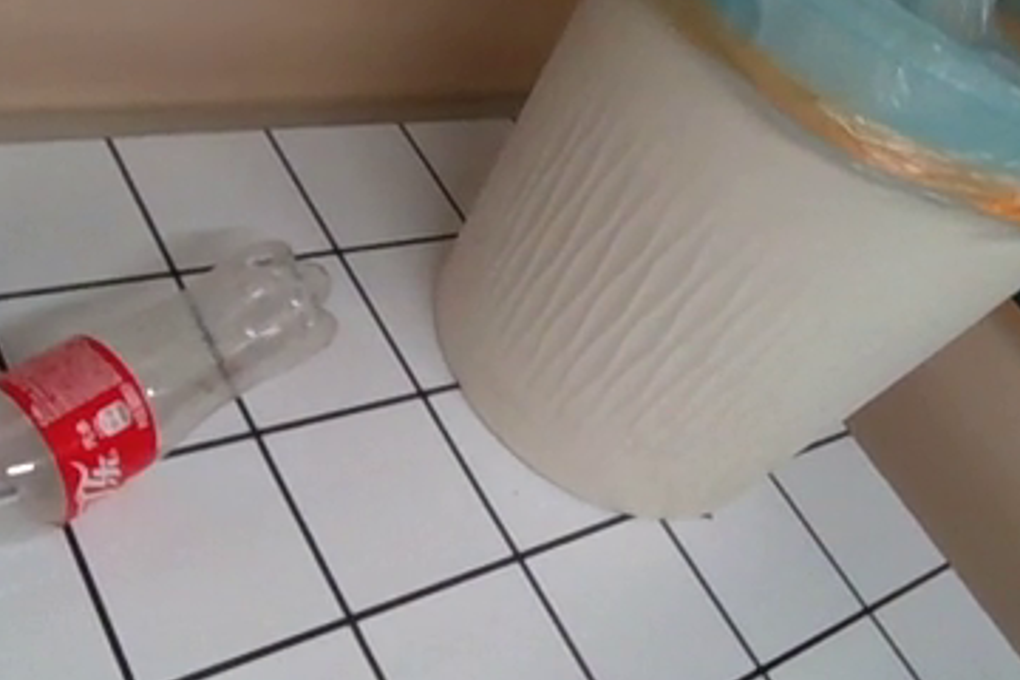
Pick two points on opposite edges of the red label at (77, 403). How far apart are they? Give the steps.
Real size ≈ 6.1 cm
Edge pixels: (48, 348), (121, 483)
Size in pixels = sqrt((121 - 48)^2 + (483 - 348)^2) = 153 px
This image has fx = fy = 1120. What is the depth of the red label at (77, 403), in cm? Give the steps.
Distance from the camera = focal length * real size / size in pixels = 1120 * 6.1 / 153 = 44.7 cm
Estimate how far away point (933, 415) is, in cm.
74.9
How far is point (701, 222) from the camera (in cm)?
45.5
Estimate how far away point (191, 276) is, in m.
0.57
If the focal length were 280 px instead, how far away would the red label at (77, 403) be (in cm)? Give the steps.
Distance from the camera = focal length * real size / size in pixels = 280 * 6.1 / 153 = 11.2 cm
